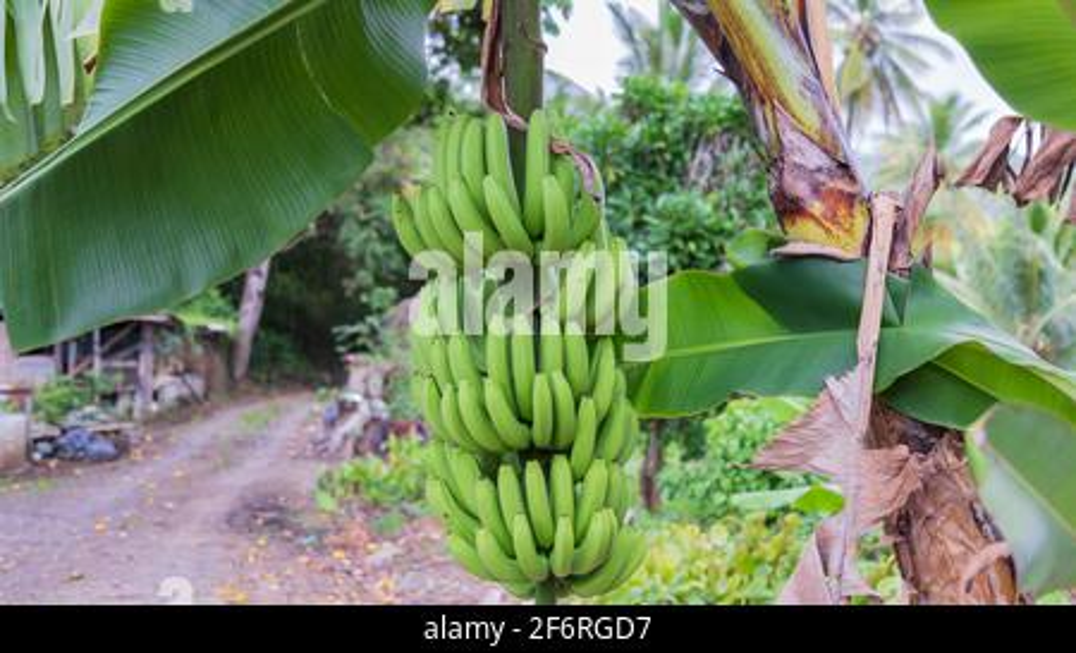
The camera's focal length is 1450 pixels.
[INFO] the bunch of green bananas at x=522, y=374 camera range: 6.8 feet
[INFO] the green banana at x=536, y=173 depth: 6.9 feet
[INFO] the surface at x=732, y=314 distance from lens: 7.8 feet
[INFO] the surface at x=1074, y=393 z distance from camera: 7.1 feet
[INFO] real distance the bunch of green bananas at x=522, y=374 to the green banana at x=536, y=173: 1.0 feet
